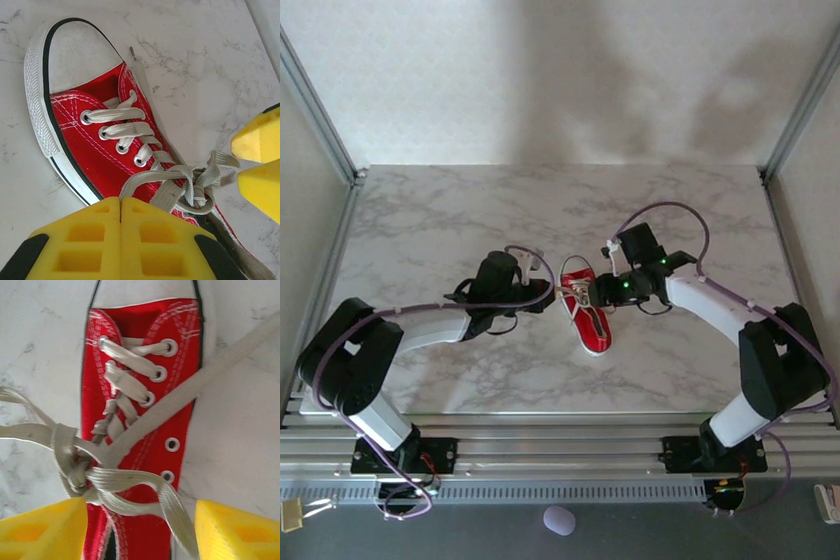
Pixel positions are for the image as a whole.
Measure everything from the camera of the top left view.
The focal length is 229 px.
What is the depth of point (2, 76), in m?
0.16
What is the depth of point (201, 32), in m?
0.35
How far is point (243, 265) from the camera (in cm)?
16.4
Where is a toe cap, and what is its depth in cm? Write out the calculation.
Position in the image: (75, 52)
Endpoints: (61, 26), (88, 81)
Size in the image = sqrt((88 - 61)^2 + (81 - 26)^2) = 61 px
Physical size ≈ 3.9 cm
Depth = focal length * physical size / size in the image = 229 * 3.9 / 61 = 14.6 cm
